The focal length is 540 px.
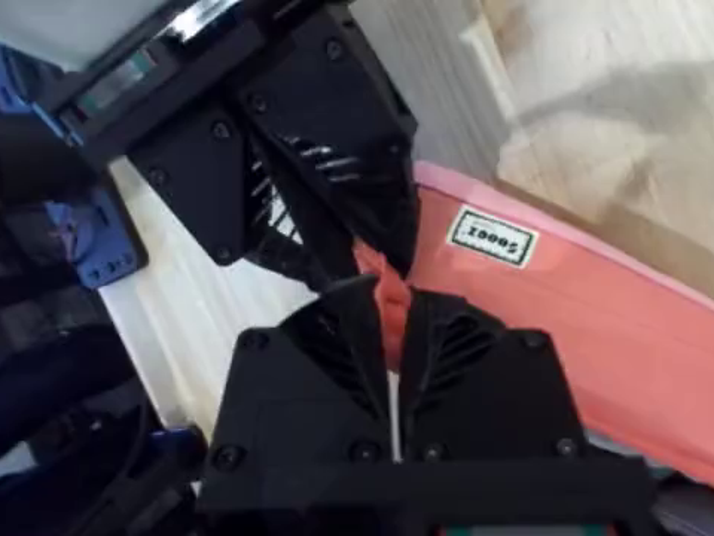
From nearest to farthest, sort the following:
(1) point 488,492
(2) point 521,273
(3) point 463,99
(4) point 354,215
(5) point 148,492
(1) point 488,492
(4) point 354,215
(2) point 521,273
(3) point 463,99
(5) point 148,492

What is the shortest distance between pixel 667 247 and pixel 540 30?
11.9 cm

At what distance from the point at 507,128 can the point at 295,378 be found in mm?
179

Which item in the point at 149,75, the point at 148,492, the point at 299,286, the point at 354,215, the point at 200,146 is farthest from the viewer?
the point at 148,492

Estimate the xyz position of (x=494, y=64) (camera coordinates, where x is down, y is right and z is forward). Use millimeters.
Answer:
(-100, 68, 263)

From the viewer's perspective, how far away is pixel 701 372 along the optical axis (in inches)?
8.08

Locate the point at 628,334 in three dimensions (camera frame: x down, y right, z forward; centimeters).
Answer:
(2.7, 11.1, 21.6)

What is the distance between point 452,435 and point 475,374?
0.024m

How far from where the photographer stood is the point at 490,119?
10.69 inches

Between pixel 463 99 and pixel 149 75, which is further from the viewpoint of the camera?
pixel 463 99

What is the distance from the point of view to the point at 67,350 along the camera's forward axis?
4.616 feet

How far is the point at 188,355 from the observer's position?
425mm

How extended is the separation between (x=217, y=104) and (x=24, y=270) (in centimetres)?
151.2

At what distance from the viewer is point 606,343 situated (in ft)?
0.706

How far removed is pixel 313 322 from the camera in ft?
0.579

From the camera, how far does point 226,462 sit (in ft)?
0.427

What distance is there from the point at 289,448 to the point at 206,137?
10.9 centimetres

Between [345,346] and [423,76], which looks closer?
[345,346]

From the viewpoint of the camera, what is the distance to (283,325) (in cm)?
17.2

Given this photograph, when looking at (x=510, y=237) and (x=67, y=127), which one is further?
(x=510, y=237)

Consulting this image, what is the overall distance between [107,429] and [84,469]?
0.239 metres

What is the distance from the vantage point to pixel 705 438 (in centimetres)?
19.6

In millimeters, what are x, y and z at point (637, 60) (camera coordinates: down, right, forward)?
(-93, 125, 234)
